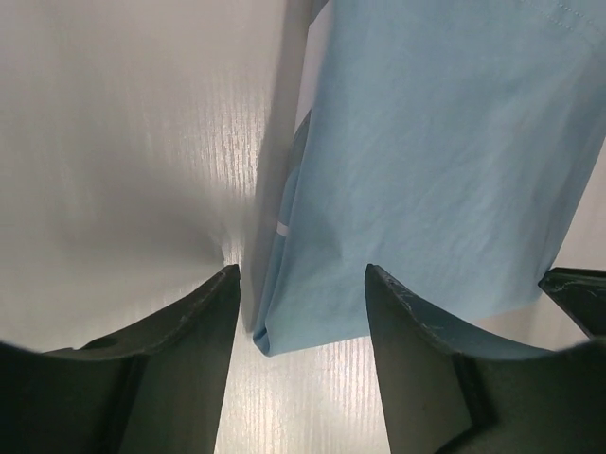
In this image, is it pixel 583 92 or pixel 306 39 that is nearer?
pixel 306 39

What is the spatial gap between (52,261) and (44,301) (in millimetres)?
14

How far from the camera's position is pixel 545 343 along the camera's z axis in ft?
1.183

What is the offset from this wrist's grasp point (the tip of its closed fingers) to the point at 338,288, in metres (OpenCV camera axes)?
(0.021, 0.012, 0.034)

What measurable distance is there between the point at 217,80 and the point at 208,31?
1.5cm

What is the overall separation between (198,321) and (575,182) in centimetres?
30.7

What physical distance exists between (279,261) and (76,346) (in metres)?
0.083

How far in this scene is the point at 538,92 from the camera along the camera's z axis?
0.209 metres

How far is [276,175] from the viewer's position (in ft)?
0.494

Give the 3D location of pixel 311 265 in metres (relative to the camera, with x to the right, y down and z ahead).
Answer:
(0.005, 0.016, 0.169)

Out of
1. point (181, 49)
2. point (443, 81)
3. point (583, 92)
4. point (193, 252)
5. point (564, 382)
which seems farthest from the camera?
point (583, 92)

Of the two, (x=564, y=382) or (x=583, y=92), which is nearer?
(x=564, y=382)

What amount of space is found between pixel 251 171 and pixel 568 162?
0.804 feet

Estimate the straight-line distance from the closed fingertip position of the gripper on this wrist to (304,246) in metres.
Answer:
0.018

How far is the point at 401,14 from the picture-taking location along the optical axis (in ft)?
0.481

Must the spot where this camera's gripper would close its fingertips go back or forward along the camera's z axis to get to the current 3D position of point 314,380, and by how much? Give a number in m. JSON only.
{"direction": "forward", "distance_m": 0.052}

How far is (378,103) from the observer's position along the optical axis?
15.5 centimetres

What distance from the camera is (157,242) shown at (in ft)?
0.440

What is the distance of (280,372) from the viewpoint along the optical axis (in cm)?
18.6

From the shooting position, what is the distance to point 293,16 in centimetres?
13.3

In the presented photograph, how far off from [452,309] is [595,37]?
0.190 meters

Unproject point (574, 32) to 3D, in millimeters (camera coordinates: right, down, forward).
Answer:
(158, -114, 205)

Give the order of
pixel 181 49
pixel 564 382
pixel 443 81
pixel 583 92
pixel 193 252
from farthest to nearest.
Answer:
pixel 583 92 > pixel 443 81 > pixel 193 252 > pixel 181 49 > pixel 564 382

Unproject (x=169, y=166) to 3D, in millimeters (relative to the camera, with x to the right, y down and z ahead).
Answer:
(-46, -22, 128)

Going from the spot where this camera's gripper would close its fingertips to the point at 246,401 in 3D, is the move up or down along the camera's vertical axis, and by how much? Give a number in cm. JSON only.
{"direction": "down", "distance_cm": 6.7}

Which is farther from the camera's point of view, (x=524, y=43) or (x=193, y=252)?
(x=524, y=43)

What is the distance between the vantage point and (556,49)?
202 millimetres
